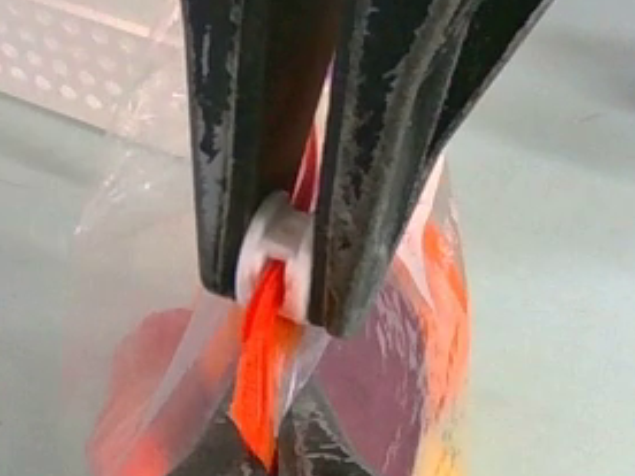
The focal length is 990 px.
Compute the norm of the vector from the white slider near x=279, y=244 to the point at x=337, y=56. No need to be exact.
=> around 1 inch
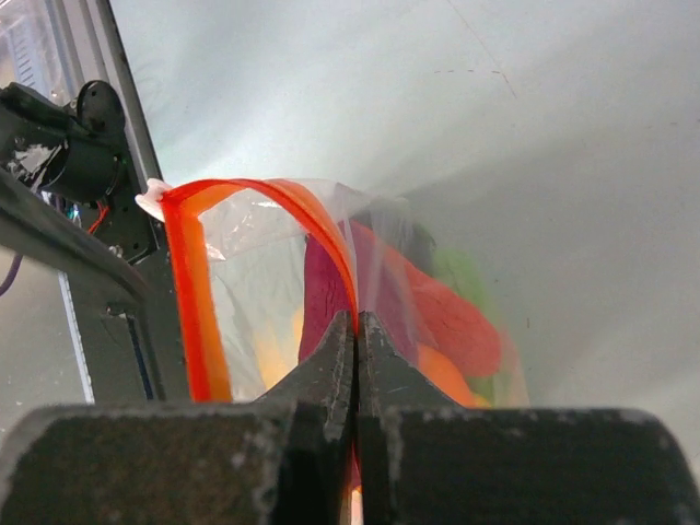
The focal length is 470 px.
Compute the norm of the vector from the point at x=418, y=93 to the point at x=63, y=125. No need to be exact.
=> around 12 inches
